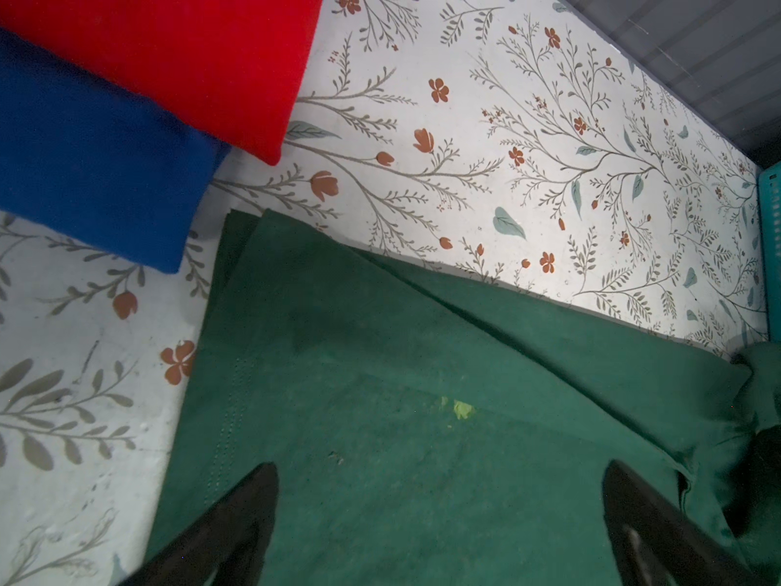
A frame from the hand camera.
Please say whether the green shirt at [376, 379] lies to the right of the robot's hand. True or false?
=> false
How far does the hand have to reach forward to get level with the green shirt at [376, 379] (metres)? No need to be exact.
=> roughly 0.08 m
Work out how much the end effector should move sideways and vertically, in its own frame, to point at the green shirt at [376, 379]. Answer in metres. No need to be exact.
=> 0.03 m to the left, 0.03 m down
